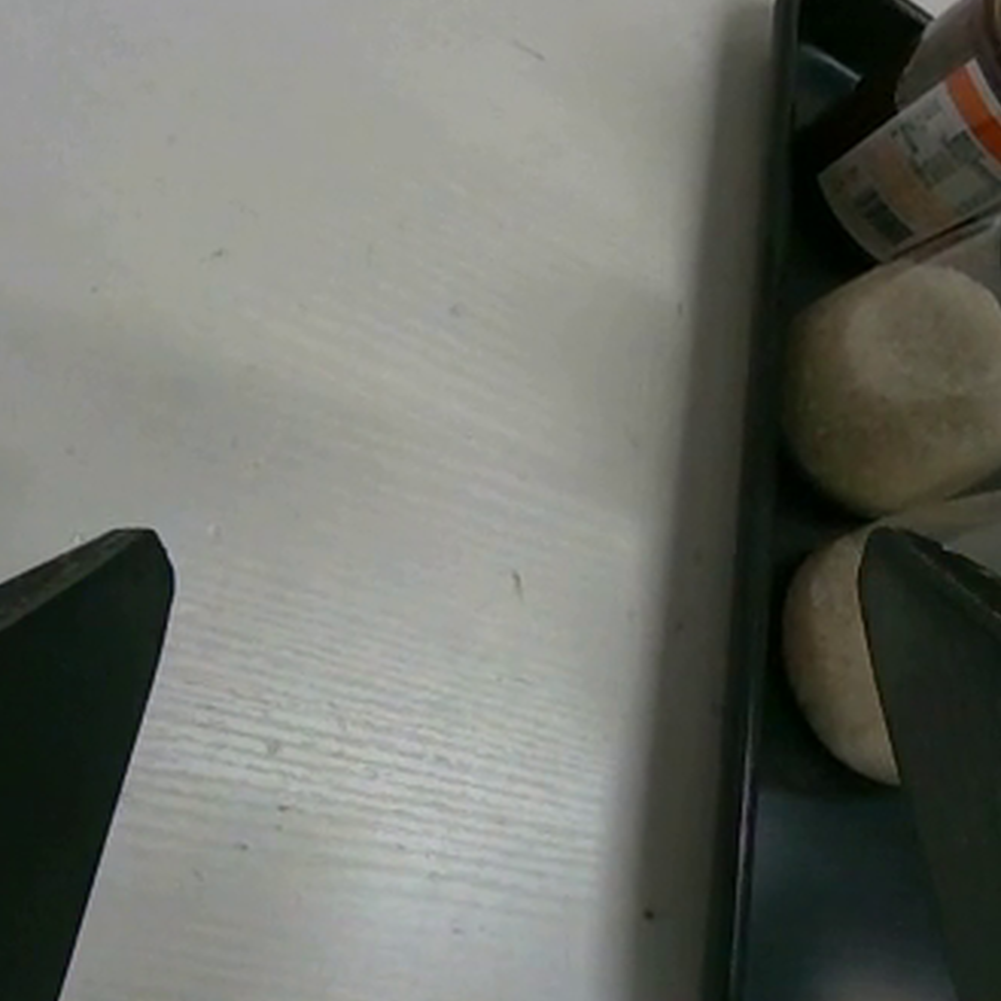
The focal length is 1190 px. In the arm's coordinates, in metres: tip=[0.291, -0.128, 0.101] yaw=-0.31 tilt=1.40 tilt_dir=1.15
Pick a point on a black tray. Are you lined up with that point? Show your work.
Black tray: at (829, 999)
Where the gripper would land if lowered vertically: (257, 708)
Gap right in the image ≈ 0.134 m
Gap up in the image ≈ -0.046 m
Image right, in the arm's axes = (cos(yaw), sin(yaw)) = (cos(-0.31), sin(-0.31)) = (0.952, -0.305)
Image up, in the arm's axes = (-sin(yaw), cos(yaw)) = (0.305, 0.952)
Move = gap right × image right + gap up × image up = 0.134 × (0.952, -0.305) + (-0.046) × (0.305, 0.952) = (0.114, -0.085) m
Goal = tip + move = (0.291, -0.128) + (0.114, -0.085) = (0.405, -0.213) m
Distance to move = √(0.114² + (-0.085)²) = 0.142 m
Lined up (within 0.02 m)? 0.142 ≥ 0.02, so no
